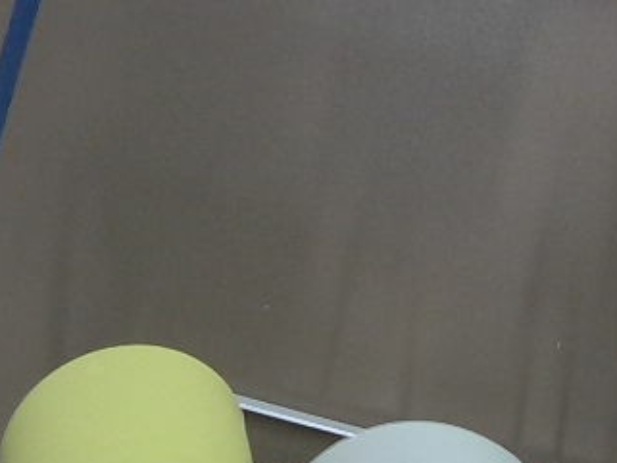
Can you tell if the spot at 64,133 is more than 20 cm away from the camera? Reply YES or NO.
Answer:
YES
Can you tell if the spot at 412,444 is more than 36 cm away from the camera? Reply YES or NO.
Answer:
NO
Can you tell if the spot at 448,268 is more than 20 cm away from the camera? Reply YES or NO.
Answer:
YES
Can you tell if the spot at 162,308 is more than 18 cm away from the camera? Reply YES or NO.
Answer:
YES
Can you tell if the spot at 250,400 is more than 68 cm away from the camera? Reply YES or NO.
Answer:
NO
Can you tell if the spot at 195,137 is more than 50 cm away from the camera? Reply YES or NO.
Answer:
NO
